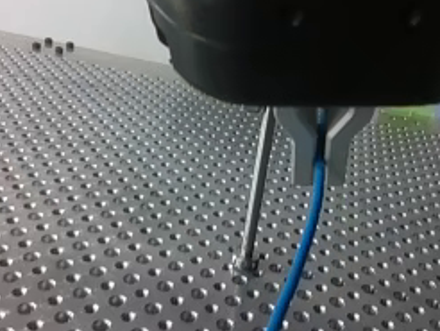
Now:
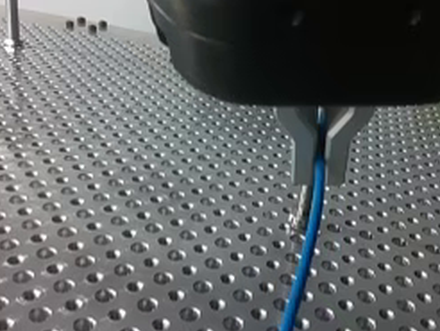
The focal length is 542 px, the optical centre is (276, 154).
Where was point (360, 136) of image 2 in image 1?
hidden
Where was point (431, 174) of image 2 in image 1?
[378, 208]
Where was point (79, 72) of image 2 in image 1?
[41, 99]
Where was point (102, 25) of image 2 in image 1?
[69, 47]
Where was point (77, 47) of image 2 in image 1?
[41, 71]
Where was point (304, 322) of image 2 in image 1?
out of view
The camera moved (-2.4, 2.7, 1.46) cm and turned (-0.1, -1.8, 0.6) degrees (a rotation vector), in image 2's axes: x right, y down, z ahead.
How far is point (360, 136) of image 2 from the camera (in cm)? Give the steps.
Match in image 1: hidden, so can't triangulate
Estimated depth ≈ 48.1 cm
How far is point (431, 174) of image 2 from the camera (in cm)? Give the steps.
Match in image 1: (378, 208)
Lens distortion: small
With the camera's turn undone = (378, 208) rotated by (0.1, 1.8, -0.6) degrees = (396, 206)
Shift in x = 396 - 431 = -35 px
Pixels from centre = 396 - 276 = 120 px
Depth = (focal length × move right - pixels from centre × move ahead) / shift = (542 × (-2.4) - 120 × 1.46) / (-35) = (-1300.8 - 175.2) / (-35) = -1476 / (-35) = 42.2 cm
